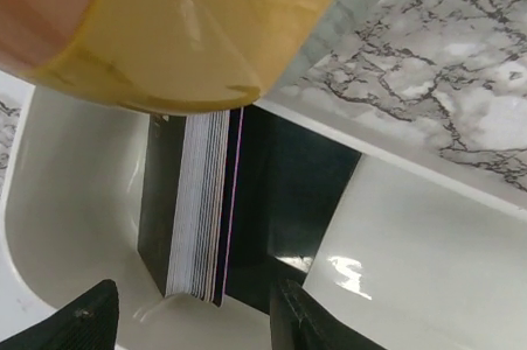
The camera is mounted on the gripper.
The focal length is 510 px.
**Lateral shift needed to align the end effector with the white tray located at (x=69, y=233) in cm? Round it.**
Left 6 cm

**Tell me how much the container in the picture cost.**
The photo doesn't show what the container cost, so I can't tell.

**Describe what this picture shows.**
A white container on a marbled surface holds a dark item with a stack of thin, light layers, with a yellowish rounded object above it and dark gripper fingers at the bottom edge.

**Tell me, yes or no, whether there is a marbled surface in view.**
Yes, a marbled surface is in view.

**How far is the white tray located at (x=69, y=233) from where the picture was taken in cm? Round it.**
22 cm

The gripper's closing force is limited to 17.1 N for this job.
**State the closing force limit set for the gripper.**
17.1 N

